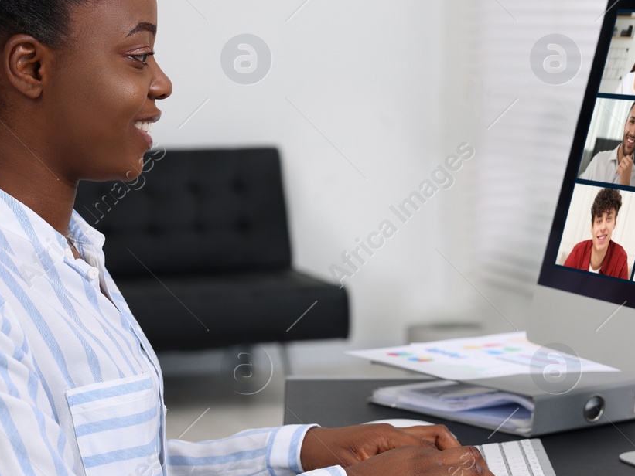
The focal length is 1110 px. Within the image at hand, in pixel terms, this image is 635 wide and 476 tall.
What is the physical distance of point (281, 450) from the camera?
3.93 feet

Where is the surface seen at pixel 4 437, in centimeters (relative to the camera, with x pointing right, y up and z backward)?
(-24, -15, -86)

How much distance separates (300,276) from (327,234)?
423 mm

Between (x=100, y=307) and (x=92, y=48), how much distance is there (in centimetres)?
24

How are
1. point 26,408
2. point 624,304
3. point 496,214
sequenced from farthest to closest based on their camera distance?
point 496,214 > point 624,304 > point 26,408

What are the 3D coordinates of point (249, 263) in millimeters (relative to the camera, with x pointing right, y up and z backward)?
(-266, -101, -4391)

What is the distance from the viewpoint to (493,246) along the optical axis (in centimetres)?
443

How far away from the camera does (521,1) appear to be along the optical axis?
4184 mm

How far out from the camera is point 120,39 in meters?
1.04

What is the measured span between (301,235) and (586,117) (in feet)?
10.8

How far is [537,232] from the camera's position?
4122mm

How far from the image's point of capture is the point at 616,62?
1.37 metres

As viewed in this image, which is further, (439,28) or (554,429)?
(439,28)

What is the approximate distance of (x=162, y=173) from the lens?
4295mm

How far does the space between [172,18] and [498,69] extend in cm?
129

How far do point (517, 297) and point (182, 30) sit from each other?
1669 millimetres

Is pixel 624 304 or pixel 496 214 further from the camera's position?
pixel 496 214

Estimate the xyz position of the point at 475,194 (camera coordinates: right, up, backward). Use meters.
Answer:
(0.65, 0.18, -4.52)

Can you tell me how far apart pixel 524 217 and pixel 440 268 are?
644mm

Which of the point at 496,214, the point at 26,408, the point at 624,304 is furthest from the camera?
the point at 496,214

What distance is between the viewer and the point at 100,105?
1037 mm

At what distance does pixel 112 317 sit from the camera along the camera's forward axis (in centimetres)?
108
